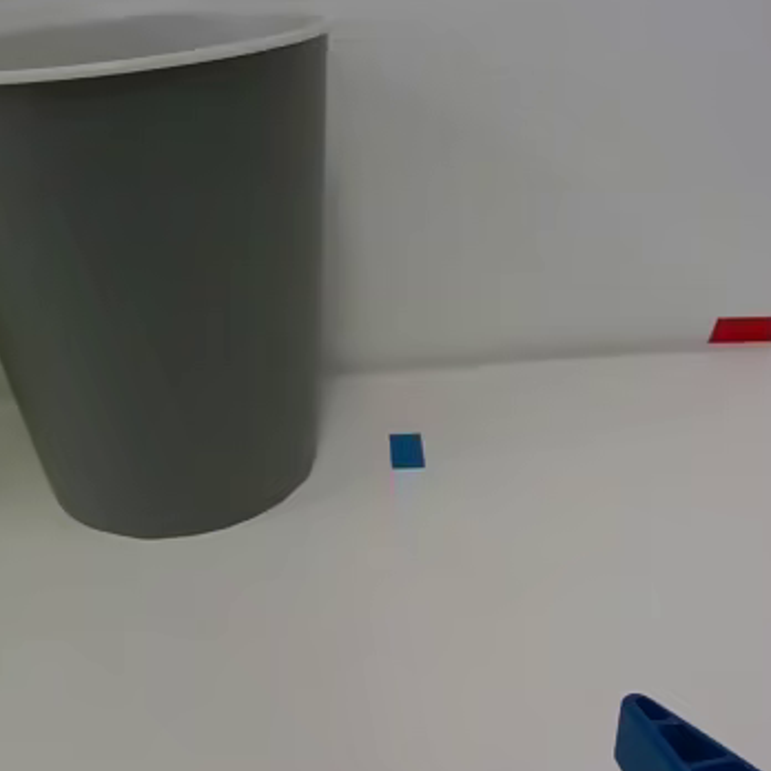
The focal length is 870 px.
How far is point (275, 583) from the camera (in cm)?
41.9
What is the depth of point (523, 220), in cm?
54.1
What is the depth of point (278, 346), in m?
0.42
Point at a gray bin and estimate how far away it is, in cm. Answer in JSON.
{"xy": [145, 251], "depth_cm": 35.8}
